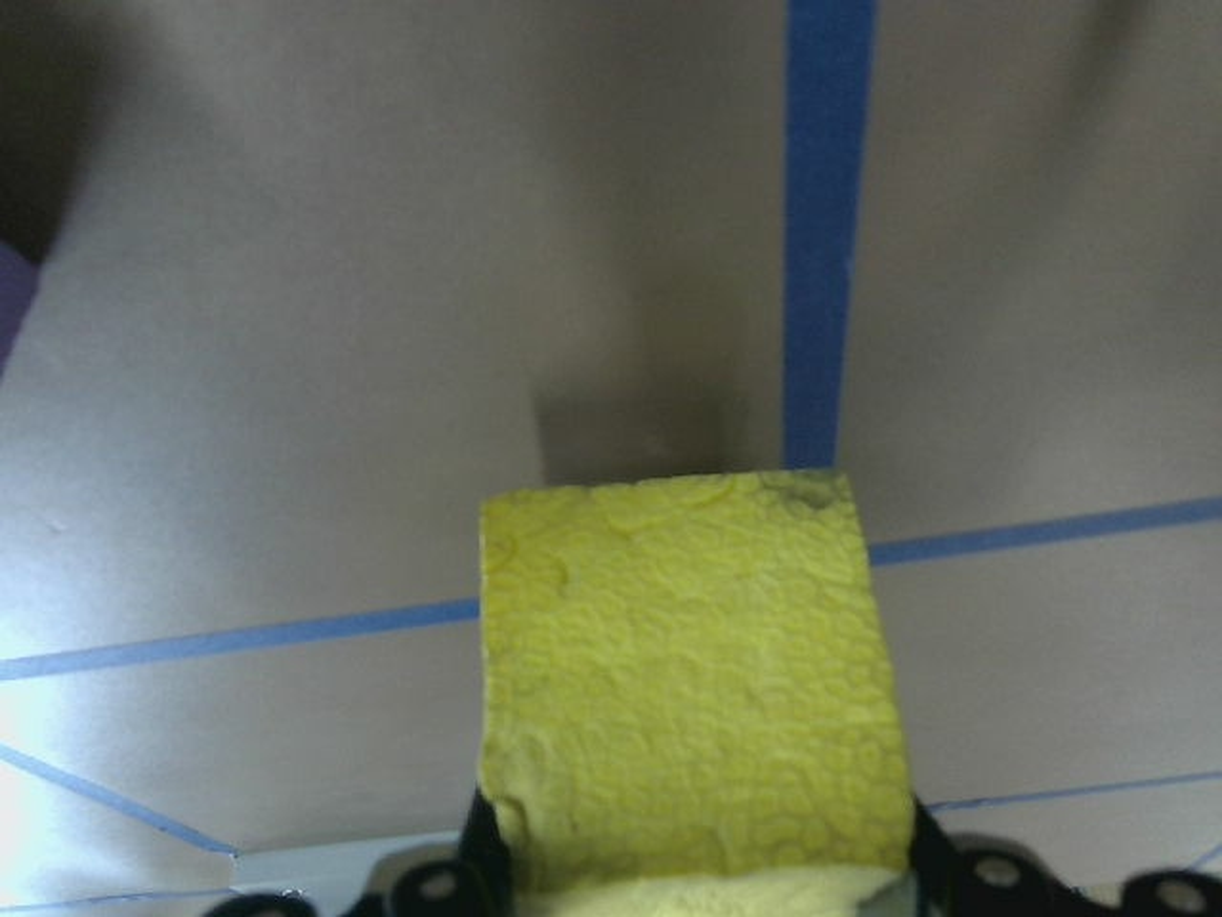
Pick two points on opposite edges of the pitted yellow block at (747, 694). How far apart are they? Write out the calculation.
Actual size ≈ 5.9 cm
Edges: (484, 694), (894, 694)
Size in pixels = 894 − 484 = 410 px
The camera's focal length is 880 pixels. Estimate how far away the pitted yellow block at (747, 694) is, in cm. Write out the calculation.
Depth = focal length × actual size ÷ size in pixels = 880 × 5.9 ÷ 410 = 12.7 cm
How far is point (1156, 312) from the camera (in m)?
0.154
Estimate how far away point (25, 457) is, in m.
0.165
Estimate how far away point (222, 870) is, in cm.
41.7
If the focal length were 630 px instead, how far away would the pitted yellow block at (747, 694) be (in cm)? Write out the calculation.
Depth = focal length × actual size ÷ size in pixels = 630 × 5.9 ÷ 410 = 9.1 cm
